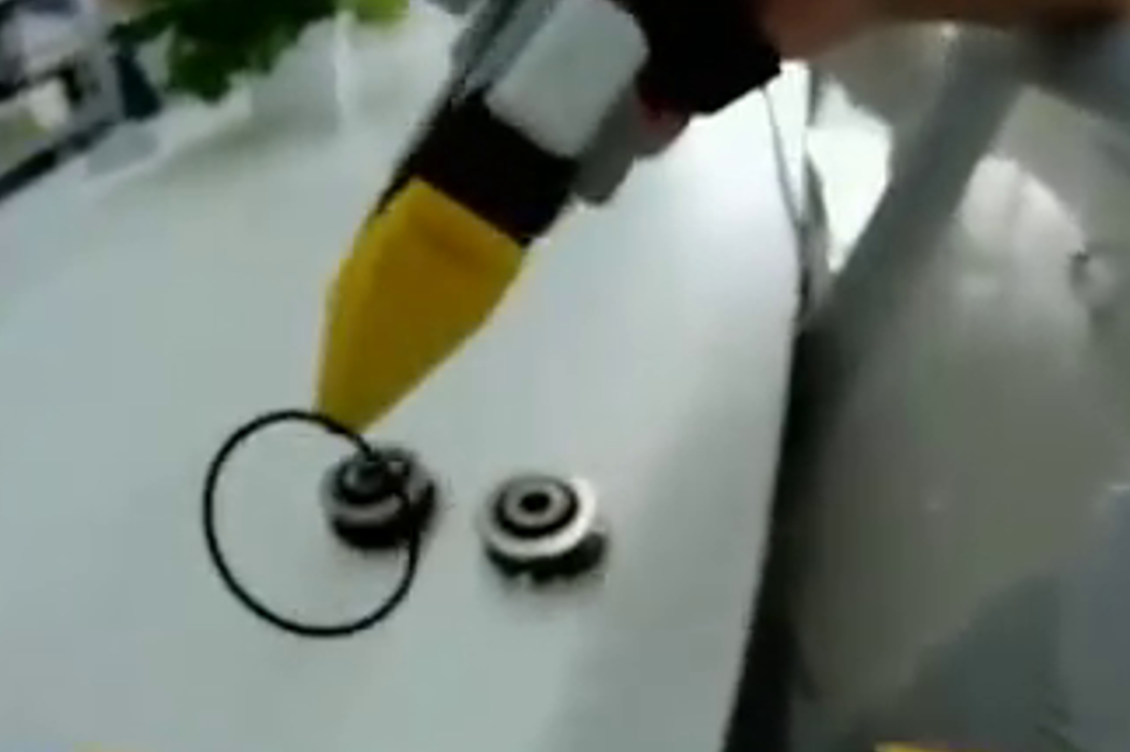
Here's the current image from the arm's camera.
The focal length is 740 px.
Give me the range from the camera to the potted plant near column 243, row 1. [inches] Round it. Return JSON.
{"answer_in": 28}
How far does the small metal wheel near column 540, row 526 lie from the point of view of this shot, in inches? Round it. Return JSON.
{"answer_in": 10}
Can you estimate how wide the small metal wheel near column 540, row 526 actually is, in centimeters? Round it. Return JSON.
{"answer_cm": 4}
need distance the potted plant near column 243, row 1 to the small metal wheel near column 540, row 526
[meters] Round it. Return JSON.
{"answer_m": 0.76}
